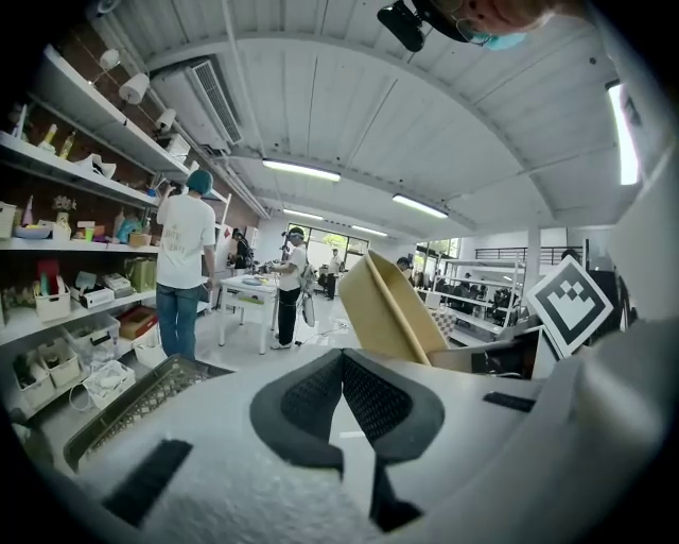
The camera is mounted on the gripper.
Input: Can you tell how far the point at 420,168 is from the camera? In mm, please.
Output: Roughly 2054 mm from the viewpoint.
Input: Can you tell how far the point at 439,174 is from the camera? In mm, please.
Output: Roughly 2047 mm from the viewpoint.
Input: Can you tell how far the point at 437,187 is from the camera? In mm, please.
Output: Roughly 2399 mm from the viewpoint.
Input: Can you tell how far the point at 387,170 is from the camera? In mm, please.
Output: Roughly 2333 mm from the viewpoint.
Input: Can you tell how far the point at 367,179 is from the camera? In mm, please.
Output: Roughly 2581 mm from the viewpoint.
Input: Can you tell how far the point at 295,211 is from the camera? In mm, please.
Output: Roughly 4454 mm from the viewpoint.
